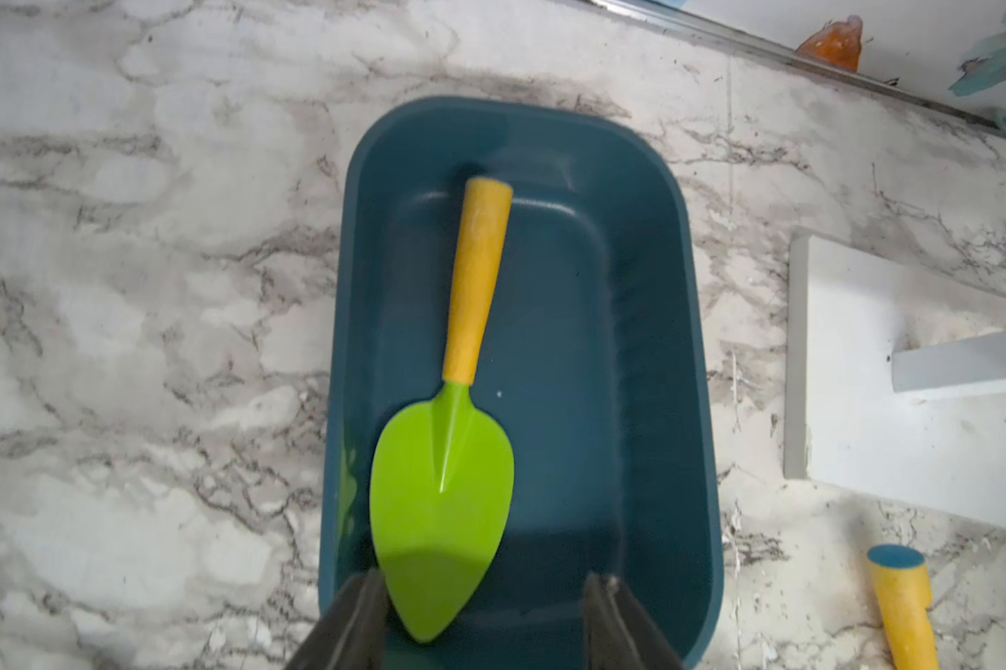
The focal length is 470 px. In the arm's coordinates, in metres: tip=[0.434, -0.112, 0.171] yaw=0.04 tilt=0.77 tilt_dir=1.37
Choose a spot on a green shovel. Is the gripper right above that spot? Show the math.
Green shovel: pixel (441, 486)
Spot straight below the gripper: (417, 526)
Error right in the picture ≈ 0.012 m
Error up in the picture ≈ 0.018 m
Picture right, in the arm's axes = (cos(yaw), sin(yaw)) = (cos(0.04), sin(0.04)) = (0.999, 0.040)
Picture up, in the arm's axes = (-sin(yaw), cos(yaw)) = (-0.040, 0.999)
Move = error right × picture right + error up × picture up = 0.012 × (0.999, 0.040) + 0.018 × (-0.040, 0.999) = (0.011, 0.018) m
Goal = tip + move = (0.434, -0.112) + (0.011, 0.018) = (0.445, -0.094) m
Distance to move = √(0.011² + 0.018²) = 0.021 m
Lined up (within 0.02 m)? 0.021 ≥ 0.02, so no
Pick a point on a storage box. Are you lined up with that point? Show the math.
Storage box: pixel (606, 376)
Spot straight below the gripper: (417, 526)
Error right in the picture ≈ 0.107 m
Error up in the picture ≈ 0.073 m
Picture right, in the arm's axes = (cos(yaw), sin(yaw)) = (cos(0.04), sin(0.04)) = (0.999, 0.040)
Picture up, in the arm's axes = (-sin(yaw), cos(yaw)) = (-0.040, 0.999)
Move = error right × picture right + error up × picture up = 0.107 × (0.999, 0.040) + 0.073 × (-0.040, 0.999) = (0.104, 0.077) m
Goal = tip + move = (0.434, -0.112) + (0.104, 0.077) = (0.538, -0.035) m
Distance to move = √(0.104² + 0.077²) = 0.129 m
Lined up (within 0.02 m)? 0.129 ≥ 0.02, so no
